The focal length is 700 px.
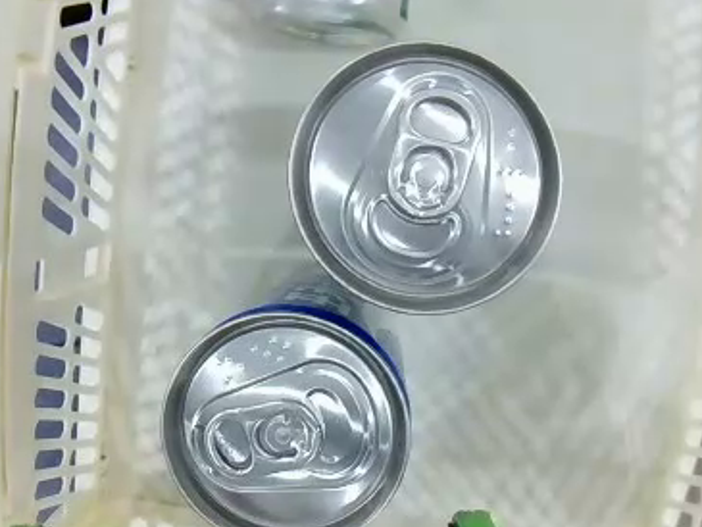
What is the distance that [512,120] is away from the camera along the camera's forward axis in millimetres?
130

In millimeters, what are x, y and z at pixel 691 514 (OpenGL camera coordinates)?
(132, -90, -232)

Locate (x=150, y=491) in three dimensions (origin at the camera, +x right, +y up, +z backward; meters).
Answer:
(-0.084, -0.097, -0.277)

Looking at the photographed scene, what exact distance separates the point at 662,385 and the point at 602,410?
27 mm

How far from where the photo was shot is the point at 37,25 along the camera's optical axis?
175 mm

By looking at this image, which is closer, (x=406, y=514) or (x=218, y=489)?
(x=218, y=489)

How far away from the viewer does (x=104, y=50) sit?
22.7 centimetres

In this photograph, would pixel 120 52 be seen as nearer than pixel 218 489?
No

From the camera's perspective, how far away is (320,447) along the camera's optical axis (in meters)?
0.140

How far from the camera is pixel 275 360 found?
138 millimetres

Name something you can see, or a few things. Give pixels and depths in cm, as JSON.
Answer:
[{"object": "basket floor", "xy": [601, 256], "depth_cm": 26.0}, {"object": "blue can", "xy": [287, 426], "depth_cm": 13.9}]

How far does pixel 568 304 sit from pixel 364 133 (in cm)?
16.0

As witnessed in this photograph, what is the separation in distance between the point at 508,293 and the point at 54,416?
17.2 cm

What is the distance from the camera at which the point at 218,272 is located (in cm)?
26.8

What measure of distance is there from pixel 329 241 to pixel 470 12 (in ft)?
0.521

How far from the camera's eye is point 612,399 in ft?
0.868

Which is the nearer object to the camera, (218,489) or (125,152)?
(218,489)

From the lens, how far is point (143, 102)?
10.22 inches
